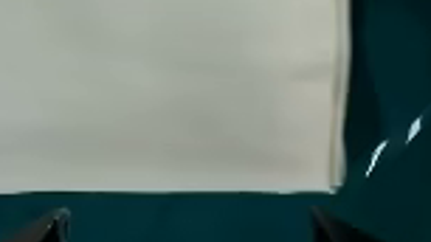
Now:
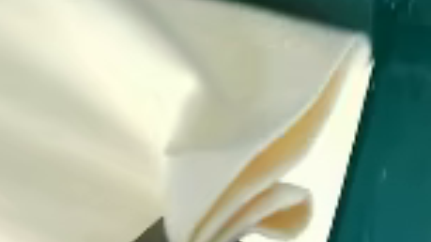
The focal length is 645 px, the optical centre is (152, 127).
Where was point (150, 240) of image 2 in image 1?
on the gripper
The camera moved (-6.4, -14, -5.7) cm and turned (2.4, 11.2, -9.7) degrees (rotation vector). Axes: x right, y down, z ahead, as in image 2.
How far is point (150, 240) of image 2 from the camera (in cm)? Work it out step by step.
Match in image 1: it moves with the camera, so can't triangulate
Estimated depth ≈ 14.4 cm
